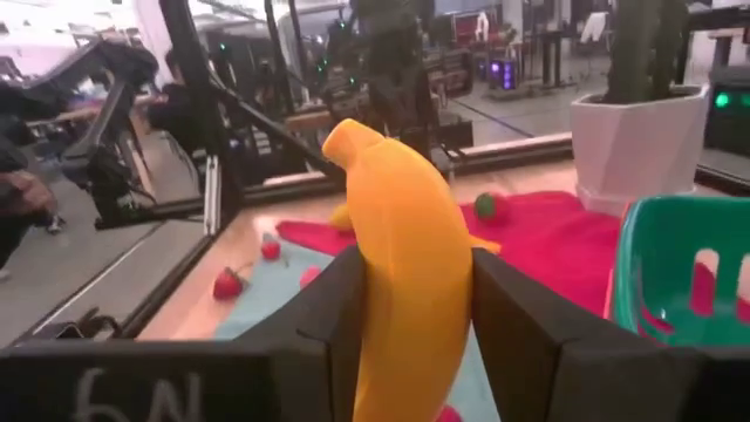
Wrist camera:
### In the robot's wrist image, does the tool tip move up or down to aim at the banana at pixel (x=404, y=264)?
up

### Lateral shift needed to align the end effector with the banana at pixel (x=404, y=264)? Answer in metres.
left: 0.003

